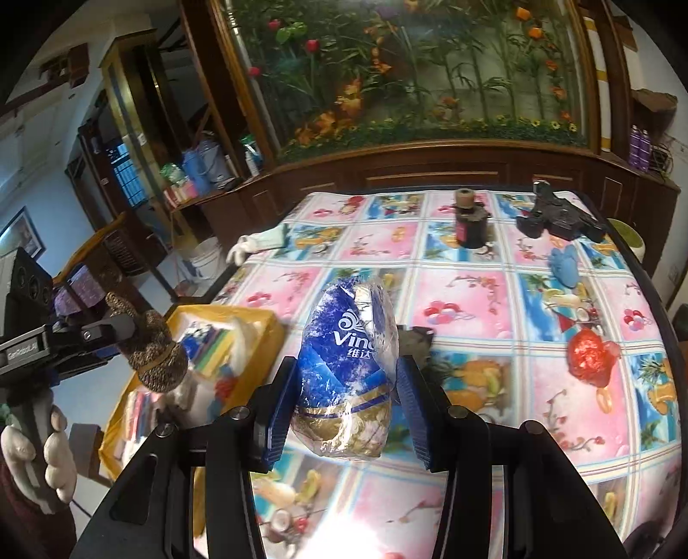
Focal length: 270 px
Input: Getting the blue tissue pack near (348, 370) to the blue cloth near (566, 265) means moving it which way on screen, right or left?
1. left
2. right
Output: 2. right
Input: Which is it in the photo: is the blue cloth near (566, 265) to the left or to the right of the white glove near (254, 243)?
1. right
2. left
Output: 1. right
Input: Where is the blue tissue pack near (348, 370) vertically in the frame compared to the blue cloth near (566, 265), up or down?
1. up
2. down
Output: 2. down
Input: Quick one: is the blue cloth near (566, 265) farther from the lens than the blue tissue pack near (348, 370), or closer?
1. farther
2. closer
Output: 1. farther
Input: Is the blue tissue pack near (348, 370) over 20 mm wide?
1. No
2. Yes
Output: 2. Yes
